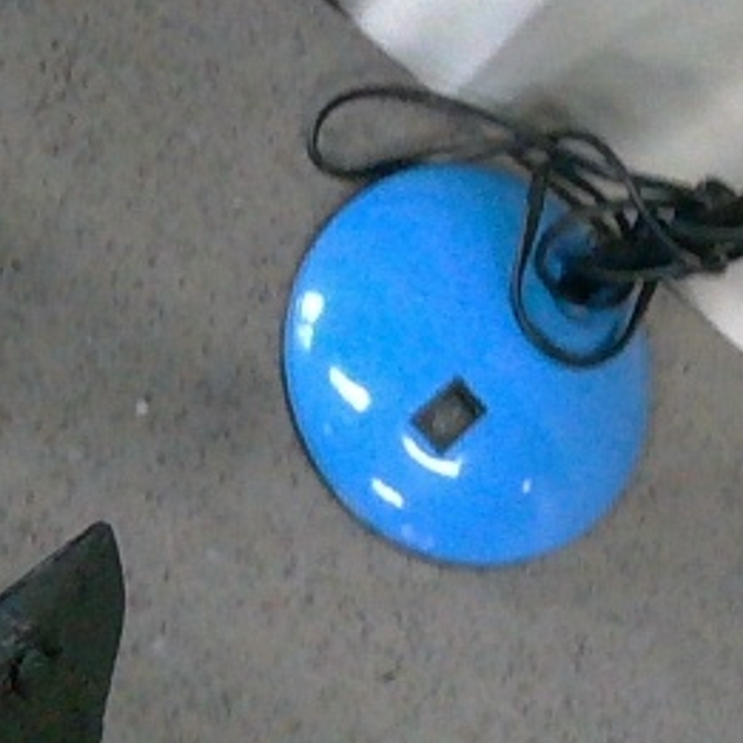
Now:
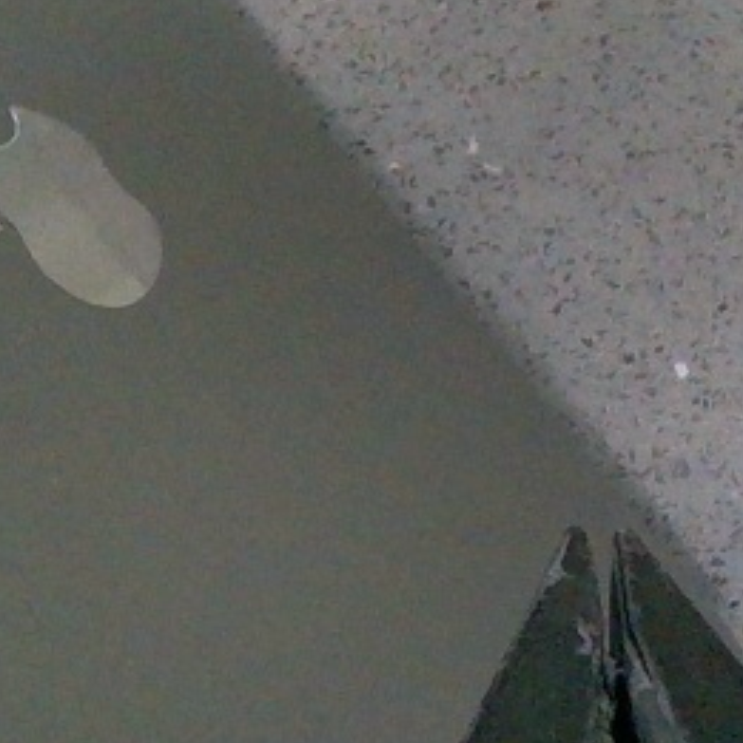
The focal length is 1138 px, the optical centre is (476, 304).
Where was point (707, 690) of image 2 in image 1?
on the gripper
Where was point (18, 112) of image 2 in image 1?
out of view
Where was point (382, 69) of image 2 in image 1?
out of view
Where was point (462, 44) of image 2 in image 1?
out of view
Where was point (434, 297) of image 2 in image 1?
out of view
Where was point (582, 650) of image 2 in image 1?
on the gripper
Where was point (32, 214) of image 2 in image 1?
out of view
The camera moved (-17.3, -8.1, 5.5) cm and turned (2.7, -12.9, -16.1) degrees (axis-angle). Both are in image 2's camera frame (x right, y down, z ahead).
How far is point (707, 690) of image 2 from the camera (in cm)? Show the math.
Match in image 1: it moves with the camera, so can't triangulate
Depth ≈ 7.7 cm
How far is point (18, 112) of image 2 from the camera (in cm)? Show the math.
Match in image 1: out of view, so can't triangulate
Depth ≈ 22.5 cm
